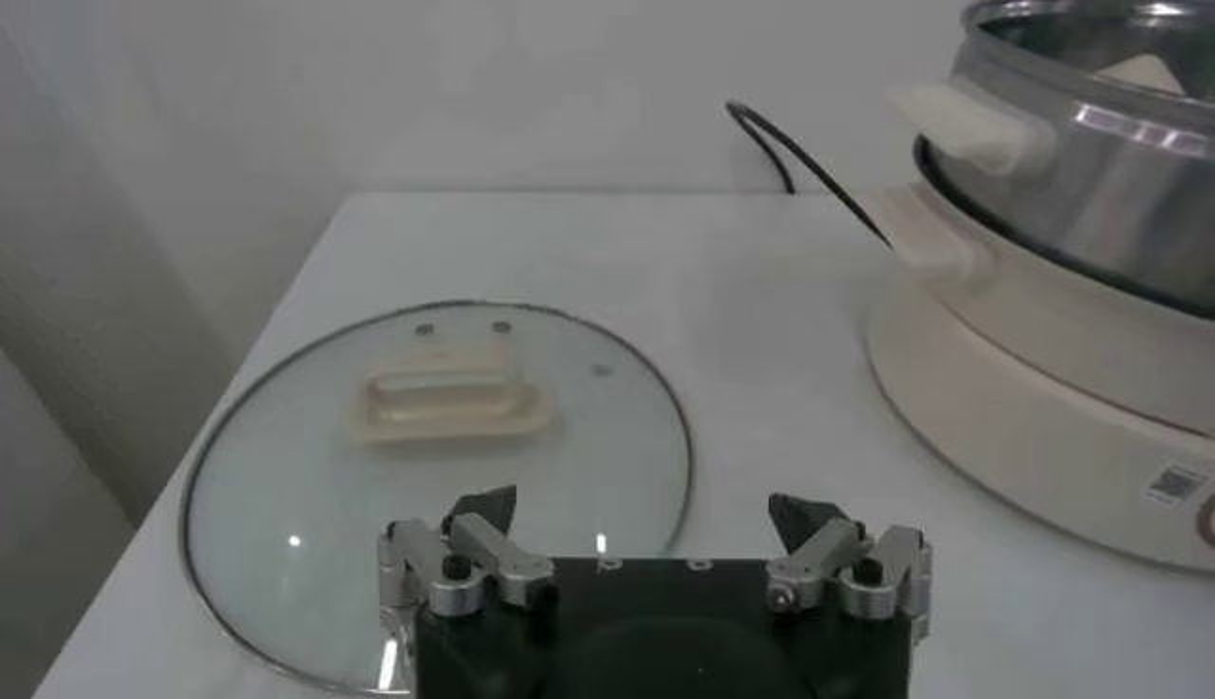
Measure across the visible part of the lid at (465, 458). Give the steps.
Physical span ≈ 27.8 cm
Edges: (200, 595), (648, 365)
Span in the image = √((648 − 200)² + (595 − 365)²) = 504 px
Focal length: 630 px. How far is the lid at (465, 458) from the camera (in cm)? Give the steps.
Depth = focal length × physical span ÷ span in the image = 630 × 27.8 ÷ 504 = 34.8 cm
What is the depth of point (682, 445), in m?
0.376
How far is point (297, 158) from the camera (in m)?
0.600
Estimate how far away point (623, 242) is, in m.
0.564
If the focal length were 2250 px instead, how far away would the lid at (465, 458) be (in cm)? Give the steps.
Depth = focal length × physical span ÷ span in the image = 2250 × 27.8 ÷ 504 = 124.1 cm
